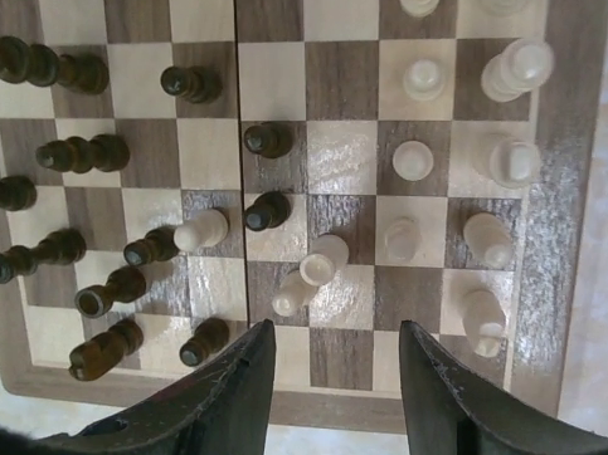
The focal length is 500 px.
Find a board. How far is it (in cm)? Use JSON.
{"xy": [309, 39], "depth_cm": 19.7}
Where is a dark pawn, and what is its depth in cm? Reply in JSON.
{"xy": [63, 246], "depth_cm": 22.5}
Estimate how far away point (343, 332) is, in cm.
22.7
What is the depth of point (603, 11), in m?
0.181
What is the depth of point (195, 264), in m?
0.229
